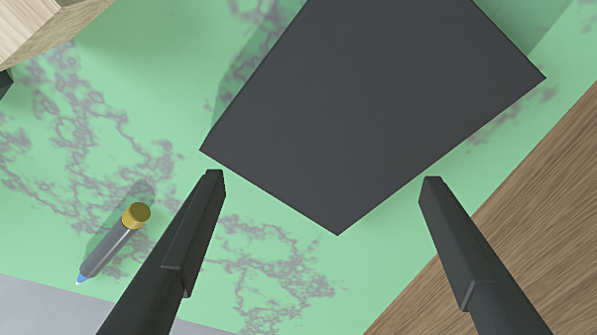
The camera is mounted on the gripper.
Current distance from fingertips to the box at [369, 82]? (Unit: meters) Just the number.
0.079
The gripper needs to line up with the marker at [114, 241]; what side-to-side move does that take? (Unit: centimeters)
left 16.2
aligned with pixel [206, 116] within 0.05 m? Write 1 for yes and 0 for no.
0
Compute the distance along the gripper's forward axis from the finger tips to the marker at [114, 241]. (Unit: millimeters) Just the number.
91
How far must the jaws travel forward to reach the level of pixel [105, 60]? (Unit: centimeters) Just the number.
10.3
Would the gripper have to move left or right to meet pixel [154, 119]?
left
